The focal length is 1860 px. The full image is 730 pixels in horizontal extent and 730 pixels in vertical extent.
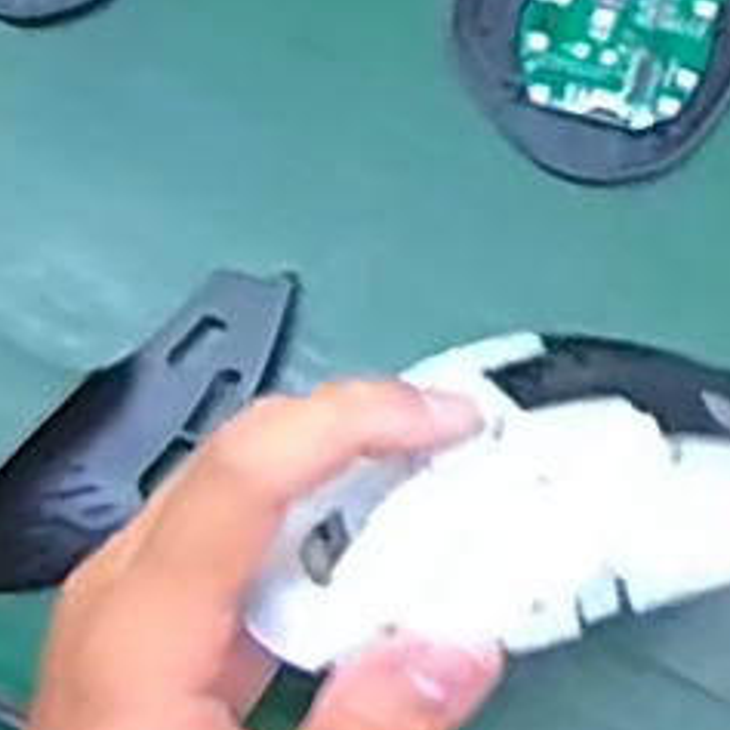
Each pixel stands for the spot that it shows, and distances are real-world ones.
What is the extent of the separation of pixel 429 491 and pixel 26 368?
133mm

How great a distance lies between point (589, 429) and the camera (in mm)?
346

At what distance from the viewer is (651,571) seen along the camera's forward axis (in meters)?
0.341

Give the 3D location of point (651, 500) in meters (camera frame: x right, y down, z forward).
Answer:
(0.053, 0.025, 0.342)

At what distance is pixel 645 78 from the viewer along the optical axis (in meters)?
0.442

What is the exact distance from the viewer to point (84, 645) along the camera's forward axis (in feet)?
1.143

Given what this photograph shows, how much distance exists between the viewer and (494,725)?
1.480 ft

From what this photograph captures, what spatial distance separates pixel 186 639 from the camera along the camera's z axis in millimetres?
344

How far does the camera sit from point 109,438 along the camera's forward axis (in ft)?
1.391

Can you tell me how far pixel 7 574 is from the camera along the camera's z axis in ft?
1.402

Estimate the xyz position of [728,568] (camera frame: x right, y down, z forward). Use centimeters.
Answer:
(6.7, 3.7, 34.4)

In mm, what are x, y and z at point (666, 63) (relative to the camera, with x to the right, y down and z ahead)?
(73, -73, 443)

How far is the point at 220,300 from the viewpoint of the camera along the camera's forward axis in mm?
435
